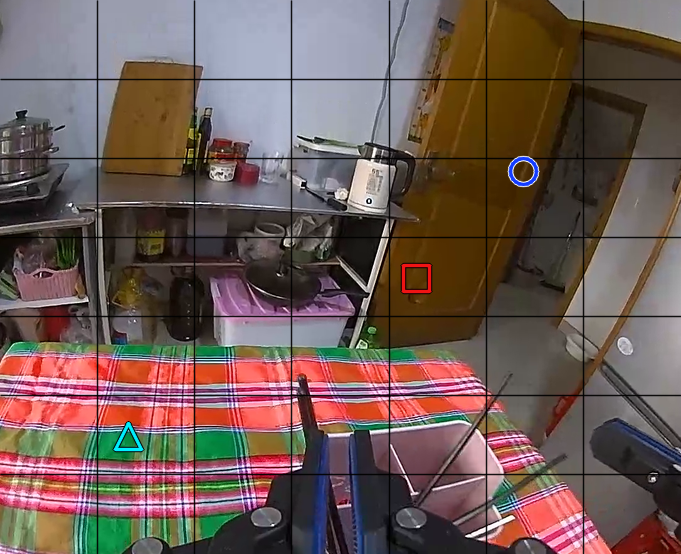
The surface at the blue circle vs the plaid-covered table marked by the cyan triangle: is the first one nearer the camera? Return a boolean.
False
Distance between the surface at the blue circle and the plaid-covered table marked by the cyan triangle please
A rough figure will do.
6 ft.
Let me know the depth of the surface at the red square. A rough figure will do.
6 ft.
